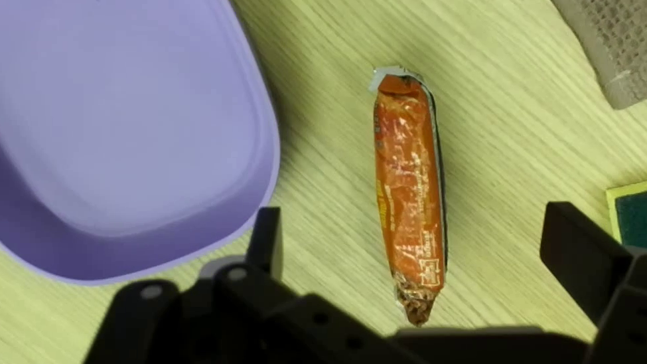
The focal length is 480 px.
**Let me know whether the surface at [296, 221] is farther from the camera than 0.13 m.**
yes

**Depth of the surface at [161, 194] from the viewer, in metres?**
0.275 m

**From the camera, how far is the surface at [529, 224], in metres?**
0.252 m

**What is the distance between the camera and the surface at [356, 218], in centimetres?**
26.5 cm

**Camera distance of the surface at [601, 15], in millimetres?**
211 mm

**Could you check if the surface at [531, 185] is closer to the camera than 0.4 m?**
yes

